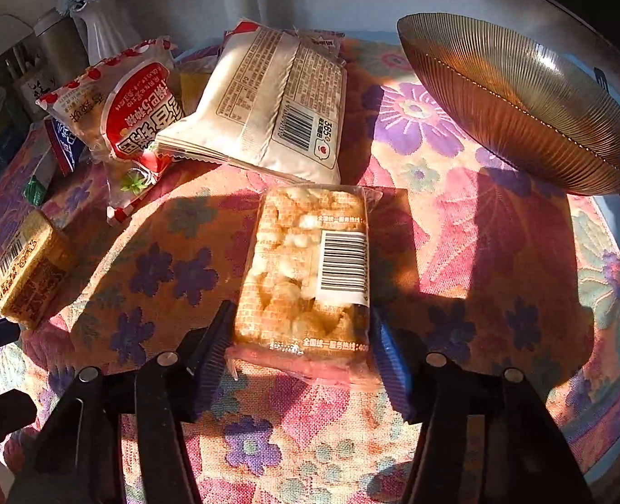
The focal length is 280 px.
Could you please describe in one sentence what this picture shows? A gripper's two dark fingers are on either side of a clear packet of golden-brown food on a colourful floral cloth, with other packets and a ribbed glass bowl nearby.
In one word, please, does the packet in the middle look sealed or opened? Sealed
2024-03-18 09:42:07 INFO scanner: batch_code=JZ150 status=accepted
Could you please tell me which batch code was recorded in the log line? The recorded batch code is JZ150.
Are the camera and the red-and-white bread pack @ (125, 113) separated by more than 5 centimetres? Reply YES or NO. YES
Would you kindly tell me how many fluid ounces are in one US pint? There are 16 US fluid ounces in one US pint.
